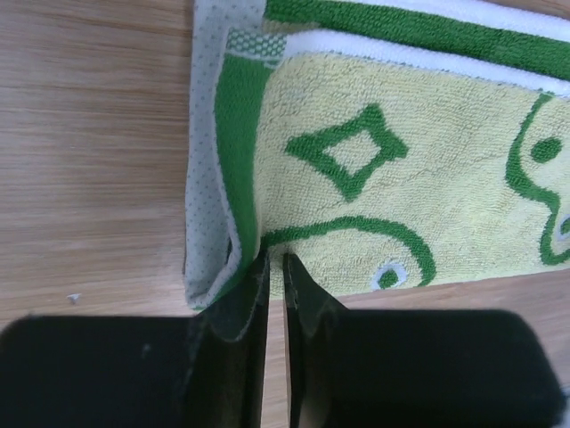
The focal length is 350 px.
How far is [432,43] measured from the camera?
0.365 feet

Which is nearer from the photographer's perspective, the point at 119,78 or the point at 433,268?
the point at 119,78

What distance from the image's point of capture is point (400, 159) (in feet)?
0.438

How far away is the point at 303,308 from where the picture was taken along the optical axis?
8.5 cm

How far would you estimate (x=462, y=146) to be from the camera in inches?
5.46

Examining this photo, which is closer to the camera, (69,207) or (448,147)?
(69,207)

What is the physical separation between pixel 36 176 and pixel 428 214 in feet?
0.485

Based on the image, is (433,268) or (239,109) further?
(433,268)

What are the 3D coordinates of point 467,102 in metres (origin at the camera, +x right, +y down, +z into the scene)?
(0.066, -0.042, 0.127)

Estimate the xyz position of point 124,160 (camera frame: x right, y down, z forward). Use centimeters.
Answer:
(-4.9, -1.7, 10.6)

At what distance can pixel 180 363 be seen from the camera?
31 mm

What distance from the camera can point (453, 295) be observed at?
8.86 inches

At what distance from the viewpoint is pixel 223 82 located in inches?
3.91

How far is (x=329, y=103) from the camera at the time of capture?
0.370 feet

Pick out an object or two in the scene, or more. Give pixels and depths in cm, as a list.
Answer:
- dotted grey underside (207, 178): 11.5 cm

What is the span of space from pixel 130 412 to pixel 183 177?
0.311 feet

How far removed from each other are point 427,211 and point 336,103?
7.1cm

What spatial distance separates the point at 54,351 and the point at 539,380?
4.3cm
